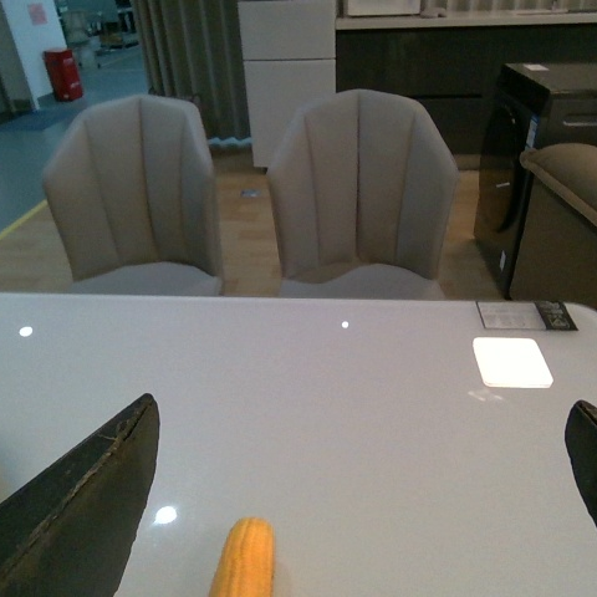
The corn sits 31.8cm from the gripper's fingertips.
